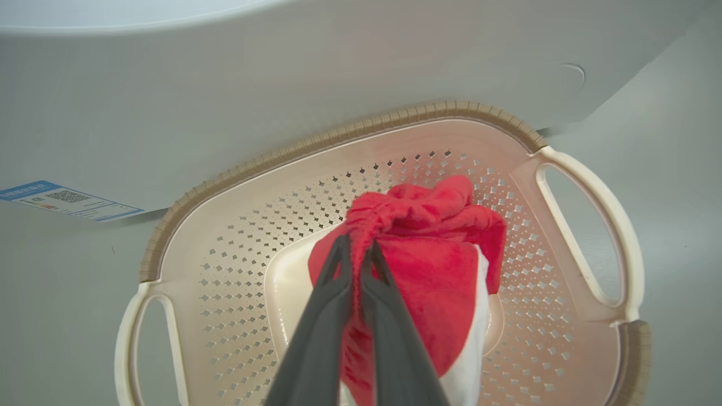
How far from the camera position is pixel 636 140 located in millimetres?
375

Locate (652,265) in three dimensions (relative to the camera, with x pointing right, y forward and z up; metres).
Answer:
(0.375, 0.337, -0.060)

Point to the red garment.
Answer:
(428, 254)

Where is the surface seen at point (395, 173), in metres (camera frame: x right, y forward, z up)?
(0.028, 0.233, 0.037)

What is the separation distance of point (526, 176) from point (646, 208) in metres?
0.311

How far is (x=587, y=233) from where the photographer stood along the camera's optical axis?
13.39 inches

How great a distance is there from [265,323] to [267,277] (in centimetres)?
4.5

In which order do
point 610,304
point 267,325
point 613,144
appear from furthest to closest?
point 613,144
point 267,325
point 610,304

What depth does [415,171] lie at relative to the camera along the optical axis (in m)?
0.230

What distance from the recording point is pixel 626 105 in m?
0.385

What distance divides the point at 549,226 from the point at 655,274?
11.56 inches

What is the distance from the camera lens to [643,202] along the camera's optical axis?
1.165ft

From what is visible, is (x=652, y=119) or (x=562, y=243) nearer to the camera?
(x=562, y=243)

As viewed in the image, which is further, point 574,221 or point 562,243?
point 574,221

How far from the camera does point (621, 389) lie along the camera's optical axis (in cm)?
14.6

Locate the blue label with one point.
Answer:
(67, 201)

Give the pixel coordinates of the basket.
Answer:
(338, 144)

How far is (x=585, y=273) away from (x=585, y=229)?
8.65 inches

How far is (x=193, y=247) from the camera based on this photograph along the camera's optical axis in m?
0.209

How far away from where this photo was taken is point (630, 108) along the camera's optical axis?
0.385 m
